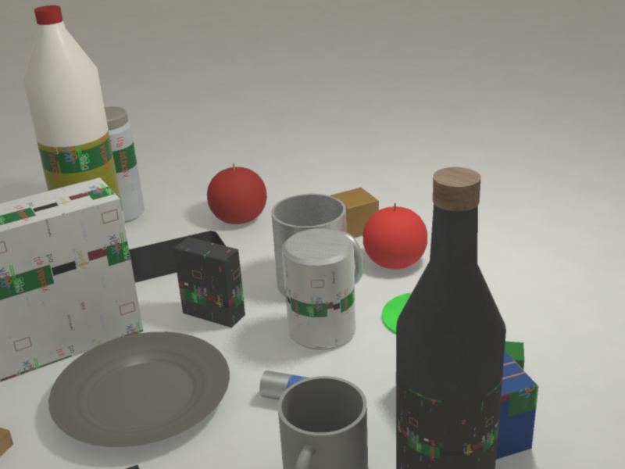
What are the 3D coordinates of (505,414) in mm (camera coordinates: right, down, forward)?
(163, 152, 689)

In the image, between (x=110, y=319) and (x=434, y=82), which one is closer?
(x=110, y=319)

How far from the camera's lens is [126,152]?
1.098 metres

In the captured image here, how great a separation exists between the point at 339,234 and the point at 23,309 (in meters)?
0.330

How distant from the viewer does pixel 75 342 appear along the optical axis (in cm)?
86.8

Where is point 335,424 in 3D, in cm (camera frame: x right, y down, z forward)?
(2.0, 16.6, 71.4)

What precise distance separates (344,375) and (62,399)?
0.277 m

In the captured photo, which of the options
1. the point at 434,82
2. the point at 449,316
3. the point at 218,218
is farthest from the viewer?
the point at 434,82

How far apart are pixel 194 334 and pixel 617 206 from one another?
1.991ft

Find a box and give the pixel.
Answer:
(209,281)

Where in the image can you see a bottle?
(450, 343)

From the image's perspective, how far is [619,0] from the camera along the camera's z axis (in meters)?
2.118

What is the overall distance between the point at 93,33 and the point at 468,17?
3.116 ft

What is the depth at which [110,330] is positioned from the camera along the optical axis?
88.5cm

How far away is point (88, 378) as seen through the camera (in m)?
0.824

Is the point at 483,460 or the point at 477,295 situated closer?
the point at 477,295

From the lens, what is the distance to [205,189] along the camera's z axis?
1226 millimetres

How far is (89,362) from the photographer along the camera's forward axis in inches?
33.12

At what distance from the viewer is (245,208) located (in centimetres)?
108.2
